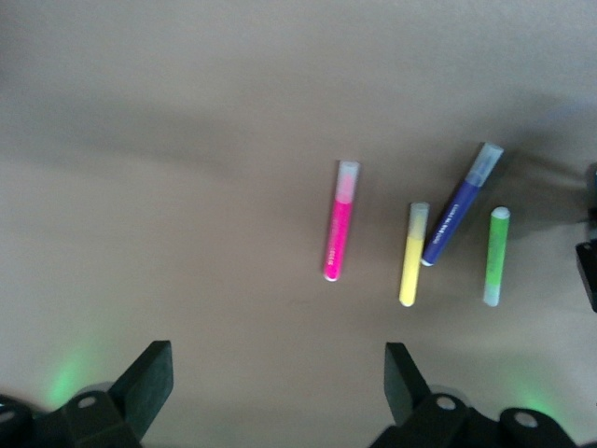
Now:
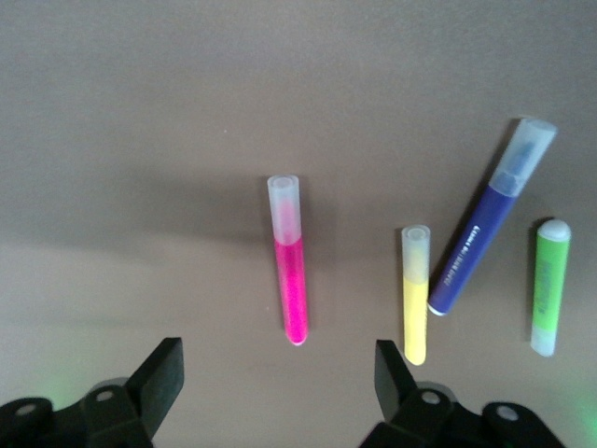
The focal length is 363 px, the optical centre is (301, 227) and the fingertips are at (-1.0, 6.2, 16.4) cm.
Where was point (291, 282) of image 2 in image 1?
[339, 229]
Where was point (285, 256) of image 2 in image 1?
[339, 211]
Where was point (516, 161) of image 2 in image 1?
[481, 166]
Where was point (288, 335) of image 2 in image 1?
[326, 272]
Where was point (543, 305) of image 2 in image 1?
[492, 266]
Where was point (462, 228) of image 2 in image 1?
[447, 206]
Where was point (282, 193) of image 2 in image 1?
[347, 170]
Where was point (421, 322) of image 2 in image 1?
[415, 270]
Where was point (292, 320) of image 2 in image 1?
[332, 260]
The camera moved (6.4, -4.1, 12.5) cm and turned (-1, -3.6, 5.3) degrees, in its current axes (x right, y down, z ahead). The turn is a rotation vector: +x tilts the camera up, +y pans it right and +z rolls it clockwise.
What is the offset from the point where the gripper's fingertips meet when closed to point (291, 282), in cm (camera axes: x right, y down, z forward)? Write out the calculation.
In image 1: (339, 229)
Lens distortion: small
Corrected for the turn = (339, 229) rotated by (1, 3.6, -5.3) degrees = (362, 218)
Shift in x = 362 - 291 = 71 px
Pixels from centre = 362 - 301 = 61 px
Depth = (focal length × move right - pixels from centre × move ahead) / shift = (363 × 6.4 - 61 × 12.5) / 71 = (2323.2 - 762.5) / 71 = 1560.7 / 71 = 22.0 cm
Right of the camera = (x - centre x) × depth / focal length = (291 - 301) × 22.0 / 363 = -0.6 cm
Down from the camera = (y - centre y) × depth / focal length = (282 - 227) × 22.0 / 363 = 3.3 cm
Offset = (right, down, depth) - fingertips = (-0.6, 3.3, 22.0) - (-1.0, 6.2, 16.4) = (0.4, -2.9, 5.6) cm
Between the fingers? no
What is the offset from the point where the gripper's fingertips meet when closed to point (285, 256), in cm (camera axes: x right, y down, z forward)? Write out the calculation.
In image 1: (339, 211)
Lens distortion: small
Corrected for the turn = (339, 211) rotated by (1, 3.6, -5.3) degrees = (360, 200)
Shift in x = 360 - 285 = 75 px
Pixels from centre = 360 - 301 = 59 px
Depth = (focal length × move right - pixels from centre × move ahead) / shift = (363 × 6.4 - 59 × 12.5) / 75 = (2323.2 - 737.5) / 75 = 1585.7 / 75 = 21.1 cm
Right of the camera = (x - centre x) × depth / focal length = (285 - 301) × 21.1 / 363 = -0.9 cm
Down from the camera = (y - centre y) × depth / focal length = (256 - 227) × 21.1 / 363 = 1.7 cm
Offset = (right, down, depth) - fingertips = (-0.9, 1.7, 21.1) - (-1.0, 6.2, 16.4) = (0.1, -4.5, 4.7) cm
Between the fingers? no
